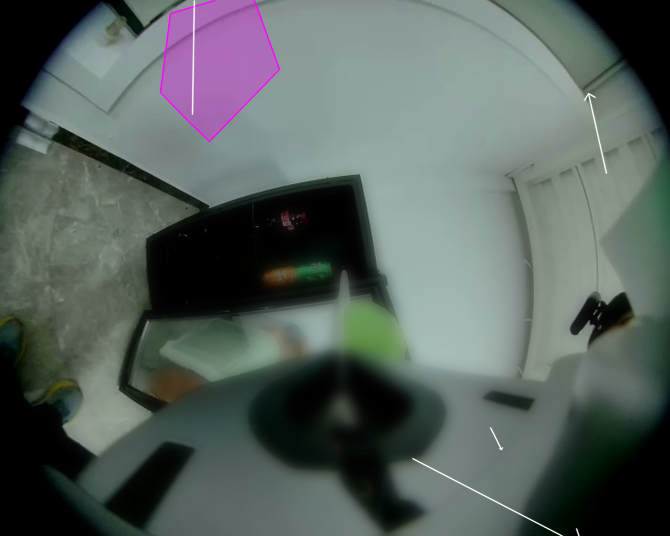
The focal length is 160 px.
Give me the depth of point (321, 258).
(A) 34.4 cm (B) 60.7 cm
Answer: (B)
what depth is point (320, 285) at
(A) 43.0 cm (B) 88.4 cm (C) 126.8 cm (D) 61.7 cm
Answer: (A)
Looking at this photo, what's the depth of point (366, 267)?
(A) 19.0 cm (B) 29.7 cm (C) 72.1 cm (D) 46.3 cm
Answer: (D)
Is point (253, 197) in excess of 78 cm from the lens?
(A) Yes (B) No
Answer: (B)
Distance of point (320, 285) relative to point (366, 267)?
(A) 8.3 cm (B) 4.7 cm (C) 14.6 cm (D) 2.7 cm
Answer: (C)
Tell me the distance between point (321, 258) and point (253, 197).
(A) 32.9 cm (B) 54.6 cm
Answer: (A)
